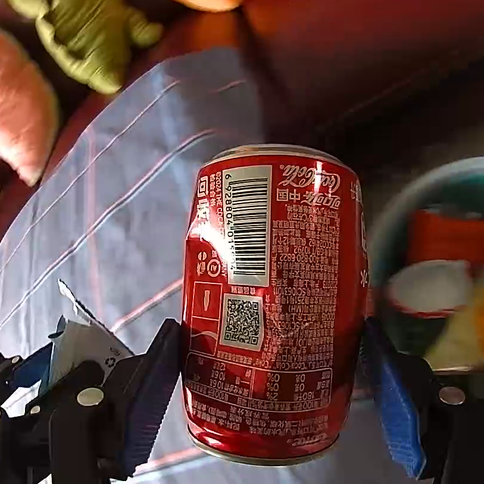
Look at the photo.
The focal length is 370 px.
[request] To grasp the dented red cola can, what opening width is needed? No need to be exact.
[reply] 6 cm
[request] The dented red cola can — depth? No need to be exact.
[reply] 10 cm
